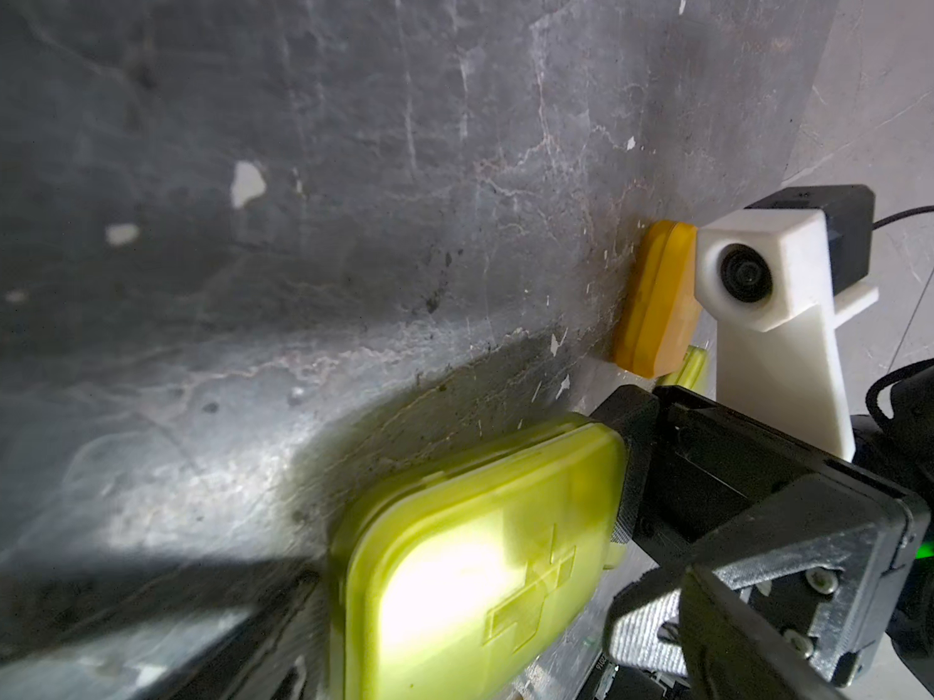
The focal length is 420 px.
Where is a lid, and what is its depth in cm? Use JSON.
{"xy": [472, 547], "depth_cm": 10.0}
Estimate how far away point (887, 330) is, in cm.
53.2
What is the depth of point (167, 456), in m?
0.062
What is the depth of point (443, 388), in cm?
11.0
